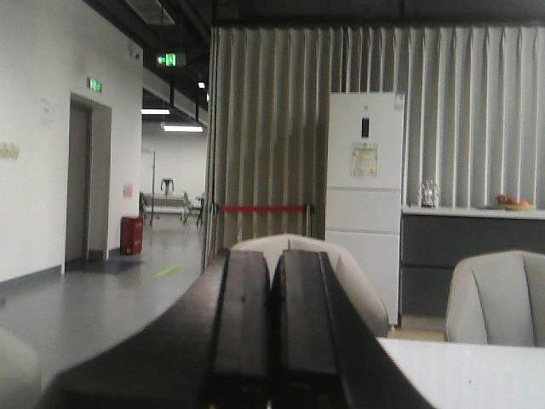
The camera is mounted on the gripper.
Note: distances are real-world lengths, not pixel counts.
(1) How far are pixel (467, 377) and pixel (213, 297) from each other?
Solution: 75 cm
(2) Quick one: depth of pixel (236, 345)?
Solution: 8 cm
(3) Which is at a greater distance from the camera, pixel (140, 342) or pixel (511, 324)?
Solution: pixel (511, 324)
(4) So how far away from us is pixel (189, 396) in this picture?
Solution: 6 cm
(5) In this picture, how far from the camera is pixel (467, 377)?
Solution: 69 cm
